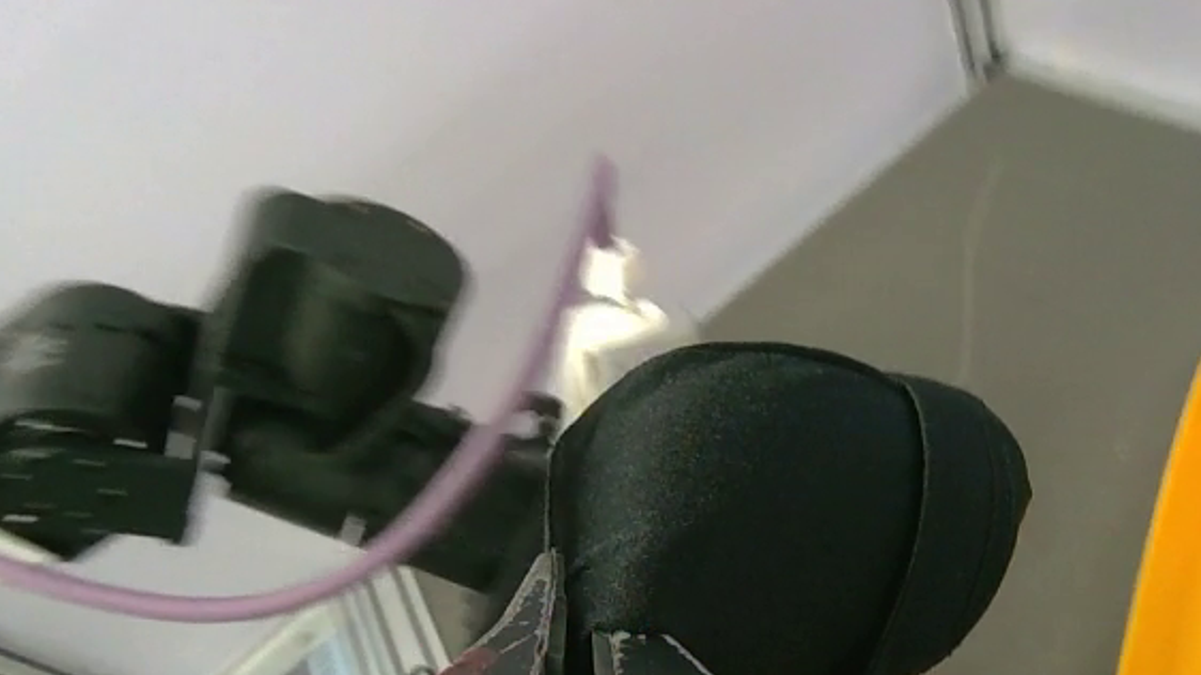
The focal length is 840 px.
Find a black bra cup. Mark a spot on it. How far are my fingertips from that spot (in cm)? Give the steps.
Where the fingertips would meet: at (585, 571), depth ~ 14.9 cm
Black bra cup: at (761, 503), depth ~ 13.5 cm
Ahead = object depth - fingertip depth = 13.5 - 14.9 = -1.4 cm
Right of the fingertips ~ 2.9 cm
Down from the fingertips ~ -1.3 cm
Straight-line distance = sqrt(ahead**2 + right**2 + down**2) = sqrt((-1.4)**2 + 2.9**2 + (-1.3)**2) = 3.5 cm
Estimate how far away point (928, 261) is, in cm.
67.4
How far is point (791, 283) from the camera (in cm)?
73.7
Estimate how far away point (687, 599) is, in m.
0.127
